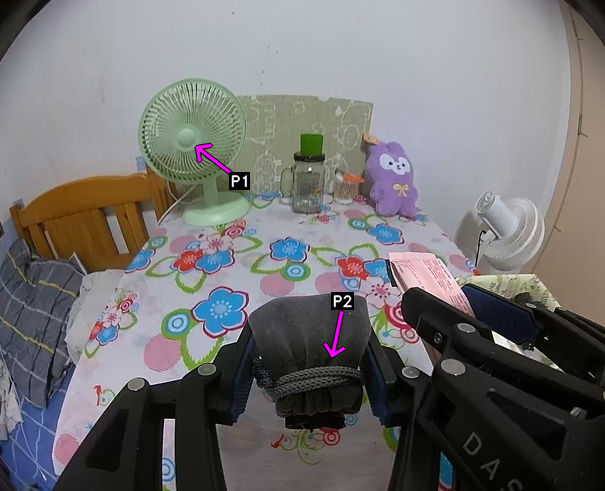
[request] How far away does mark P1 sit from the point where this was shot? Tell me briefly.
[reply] The camera depth at mark P1 is 39.9 centimeters.
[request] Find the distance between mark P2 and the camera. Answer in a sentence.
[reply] Seen from the camera, mark P2 lies at a depth of 8.2 centimeters.
